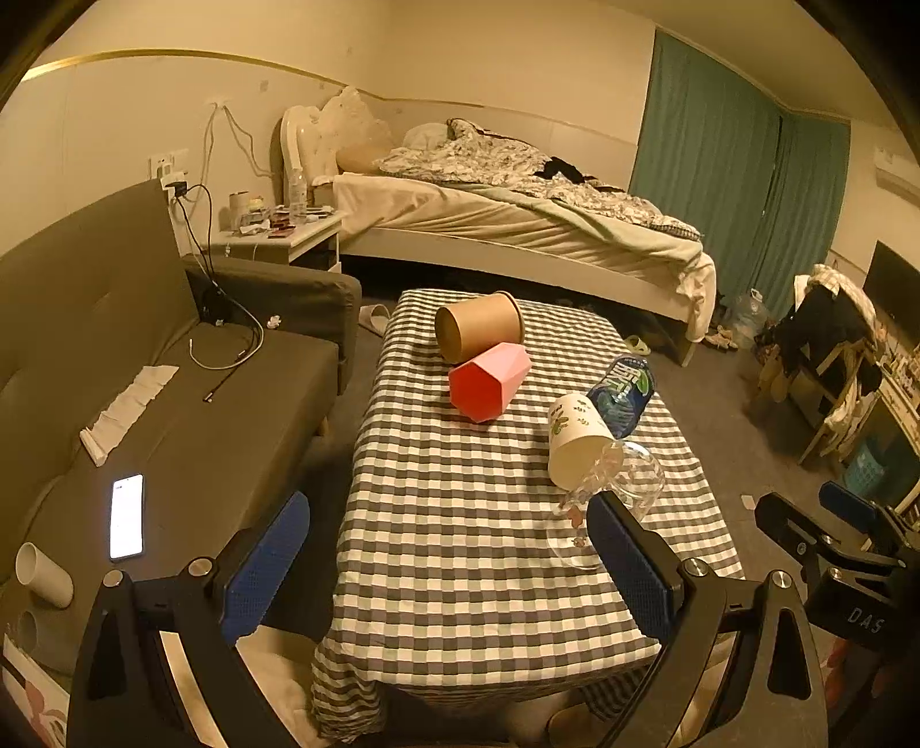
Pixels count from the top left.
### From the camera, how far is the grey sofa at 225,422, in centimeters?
58.2 cm

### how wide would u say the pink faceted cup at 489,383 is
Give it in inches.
2.3 in

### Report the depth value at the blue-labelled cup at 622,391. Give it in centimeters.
33.9 cm

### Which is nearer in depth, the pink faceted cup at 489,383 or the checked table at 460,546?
the checked table

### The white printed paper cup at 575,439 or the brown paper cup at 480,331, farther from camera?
the brown paper cup

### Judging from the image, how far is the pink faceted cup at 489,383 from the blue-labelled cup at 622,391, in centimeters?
14.3 cm

